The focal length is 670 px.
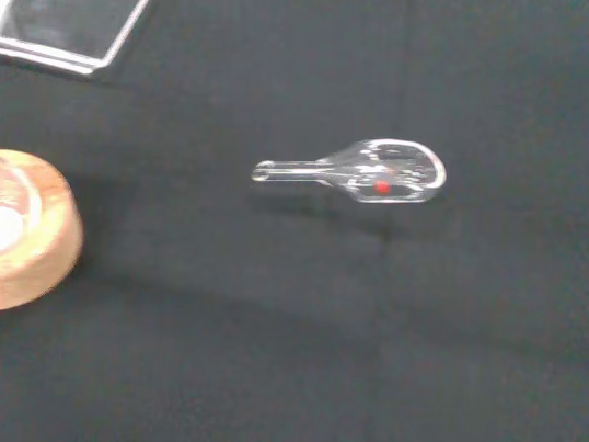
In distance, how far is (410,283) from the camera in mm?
356

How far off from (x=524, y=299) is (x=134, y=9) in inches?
12.34

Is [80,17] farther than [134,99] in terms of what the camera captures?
Yes

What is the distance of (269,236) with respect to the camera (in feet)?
1.196

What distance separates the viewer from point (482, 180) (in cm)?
40.2

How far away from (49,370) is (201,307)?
7.5cm

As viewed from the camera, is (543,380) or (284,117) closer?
(543,380)

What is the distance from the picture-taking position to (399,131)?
0.419 m

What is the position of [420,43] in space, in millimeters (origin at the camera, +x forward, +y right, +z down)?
(470, 89, -125)

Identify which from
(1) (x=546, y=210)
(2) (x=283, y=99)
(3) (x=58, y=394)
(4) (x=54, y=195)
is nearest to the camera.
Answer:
(3) (x=58, y=394)

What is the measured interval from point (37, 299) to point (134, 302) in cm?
4.6

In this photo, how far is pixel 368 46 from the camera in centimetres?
46.2

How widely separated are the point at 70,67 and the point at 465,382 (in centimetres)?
29.9

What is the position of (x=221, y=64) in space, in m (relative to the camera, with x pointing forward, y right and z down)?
(0.438, -0.048, -0.103)

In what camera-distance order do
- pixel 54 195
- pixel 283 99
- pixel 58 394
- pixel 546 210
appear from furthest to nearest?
pixel 283 99, pixel 546 210, pixel 54 195, pixel 58 394

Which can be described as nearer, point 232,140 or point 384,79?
point 232,140

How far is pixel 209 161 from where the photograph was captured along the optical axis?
0.390m

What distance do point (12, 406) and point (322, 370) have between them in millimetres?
141

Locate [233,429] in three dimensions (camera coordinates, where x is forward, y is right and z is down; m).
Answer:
(0.304, -0.027, 0.094)

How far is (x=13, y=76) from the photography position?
0.414 metres

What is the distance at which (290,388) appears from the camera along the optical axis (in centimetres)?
31.7

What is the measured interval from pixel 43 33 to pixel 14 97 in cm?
5.7

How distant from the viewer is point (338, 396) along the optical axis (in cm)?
31.7
